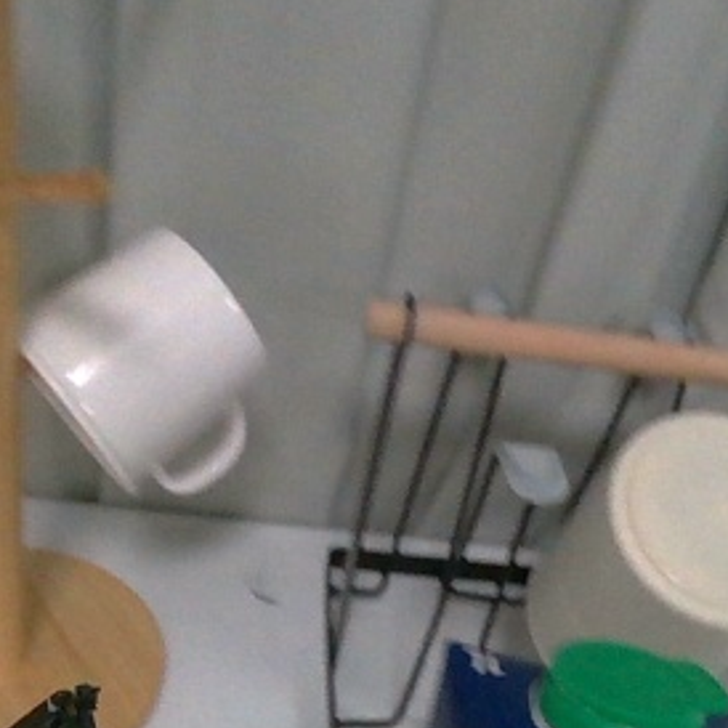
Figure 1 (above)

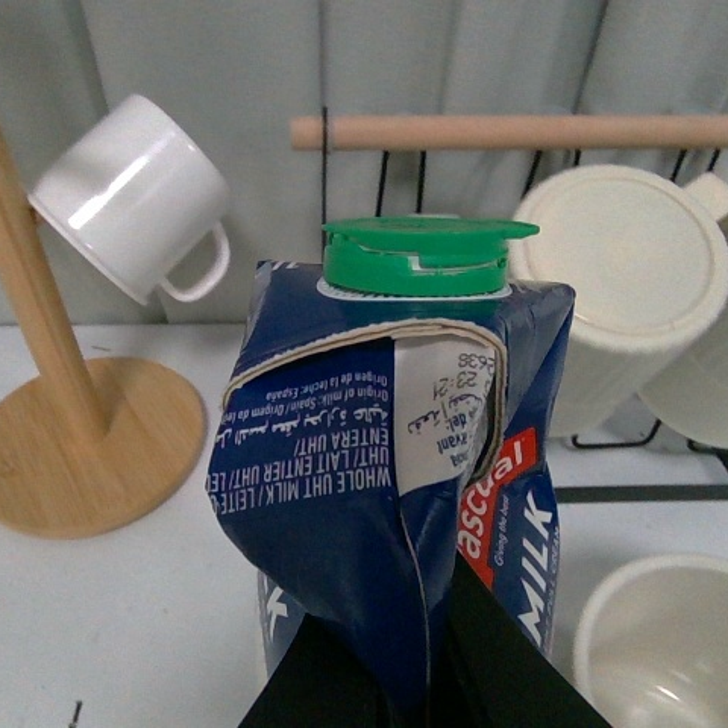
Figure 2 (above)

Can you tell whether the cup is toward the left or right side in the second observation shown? Right.
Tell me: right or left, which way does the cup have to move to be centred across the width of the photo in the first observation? Right.
